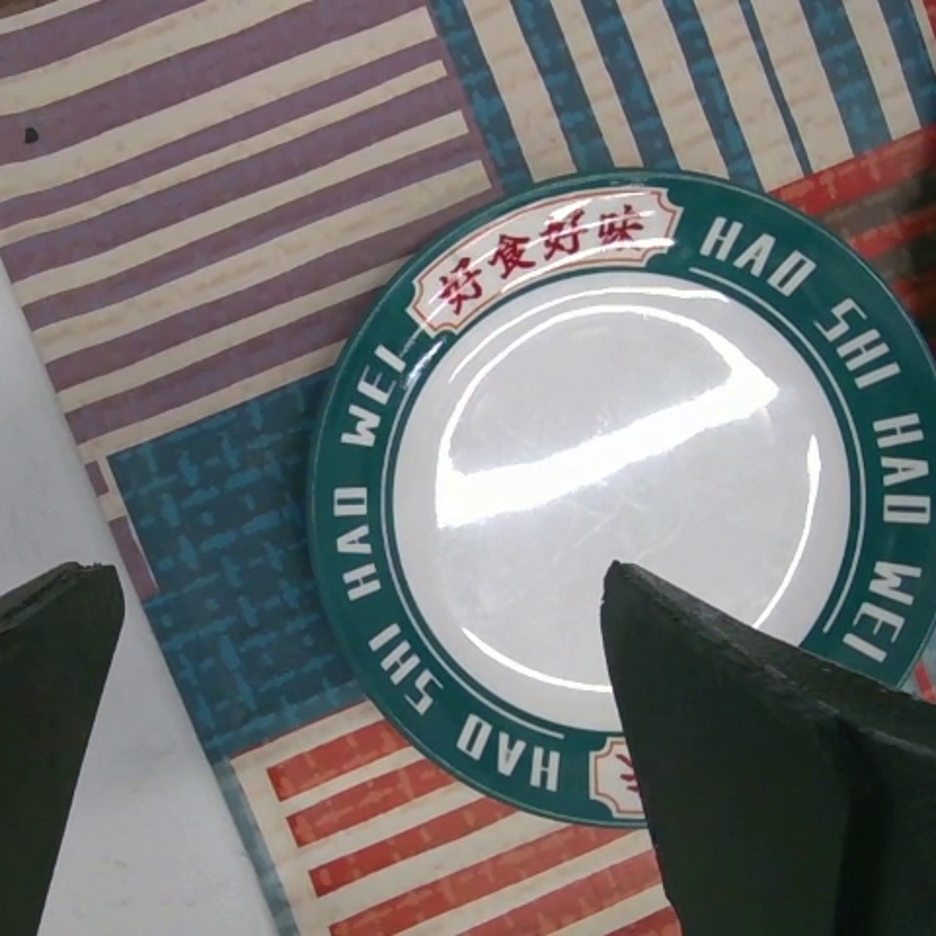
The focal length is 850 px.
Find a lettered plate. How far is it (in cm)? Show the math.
Pixel: (634, 389)
Opposite edges: (342, 638), (912, 323)
Span in the image = √((912 - 342)² + (638 - 323)²) = 651 px
Real span ≈ 19.9 cm
Distance from the camera = focal length · real span / span in the image = 850 · 19.9 / 651 = 26.0 cm
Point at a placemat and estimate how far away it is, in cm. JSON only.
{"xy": [221, 147], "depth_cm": 27.2}
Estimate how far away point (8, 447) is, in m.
0.274
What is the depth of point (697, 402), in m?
0.271
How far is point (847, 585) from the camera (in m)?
0.269
